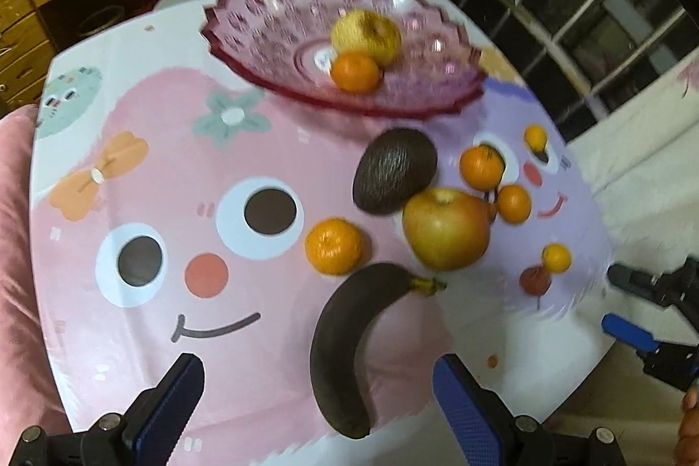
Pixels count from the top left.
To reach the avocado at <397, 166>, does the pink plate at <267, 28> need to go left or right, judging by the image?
right

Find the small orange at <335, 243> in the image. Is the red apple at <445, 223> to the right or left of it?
right

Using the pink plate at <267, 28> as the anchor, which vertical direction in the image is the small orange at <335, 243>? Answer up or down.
down

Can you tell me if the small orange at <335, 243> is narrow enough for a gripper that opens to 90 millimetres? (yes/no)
yes

